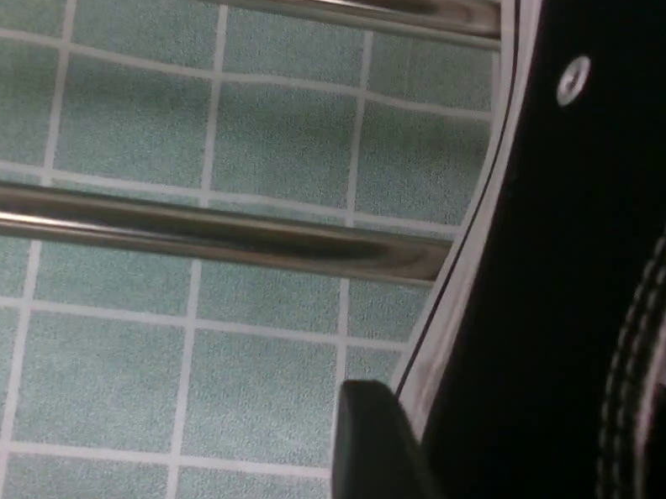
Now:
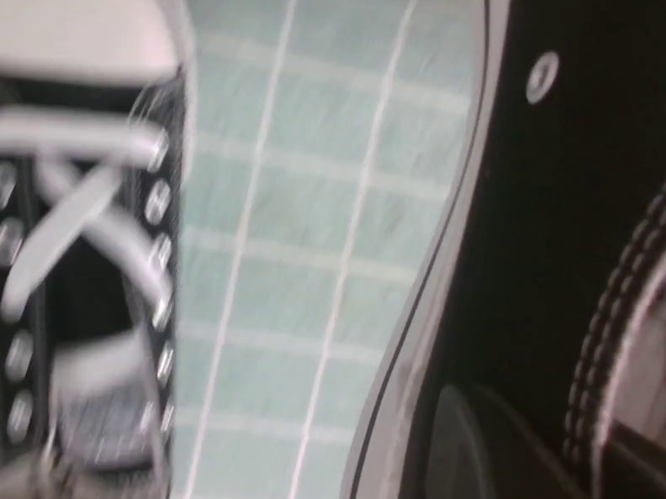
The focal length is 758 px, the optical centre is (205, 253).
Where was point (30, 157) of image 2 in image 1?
out of view
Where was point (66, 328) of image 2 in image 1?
out of view
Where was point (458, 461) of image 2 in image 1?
on the gripper
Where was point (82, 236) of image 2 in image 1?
out of view
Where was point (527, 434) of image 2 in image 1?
on the gripper
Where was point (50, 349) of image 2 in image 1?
out of view
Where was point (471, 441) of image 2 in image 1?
on the gripper
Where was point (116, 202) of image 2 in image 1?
out of view
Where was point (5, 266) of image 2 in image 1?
out of view
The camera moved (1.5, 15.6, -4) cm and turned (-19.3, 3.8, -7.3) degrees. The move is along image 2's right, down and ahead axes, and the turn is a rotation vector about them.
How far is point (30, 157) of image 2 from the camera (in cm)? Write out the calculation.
In image 1: out of view, so can't triangulate
Depth by eye ≈ 22.7 cm
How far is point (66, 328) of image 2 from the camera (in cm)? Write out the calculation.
In image 1: out of view, so can't triangulate
Depth by eye ≈ 22.0 cm
